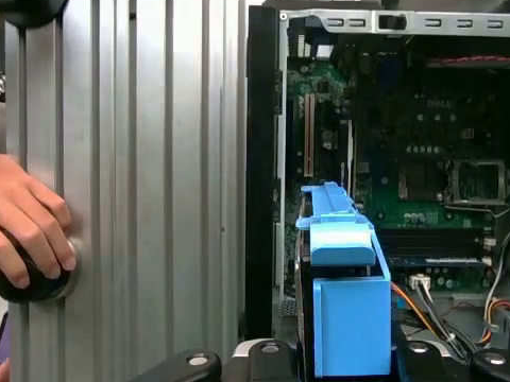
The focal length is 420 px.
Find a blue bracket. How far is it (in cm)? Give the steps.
Location: (351, 305)
Edges: (312, 283), (389, 274)
Size in pixels = √((389 − 312)² + (283 − 274)²) = 78 px
Physical size ≈ 2.1 cm
Depth = focal length × physical size ÷ size in pixels = 420 × 2.1 ÷ 78 = 11.3 cm
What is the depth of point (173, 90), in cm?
46.3
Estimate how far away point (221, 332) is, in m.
0.469
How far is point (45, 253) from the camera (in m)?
0.408
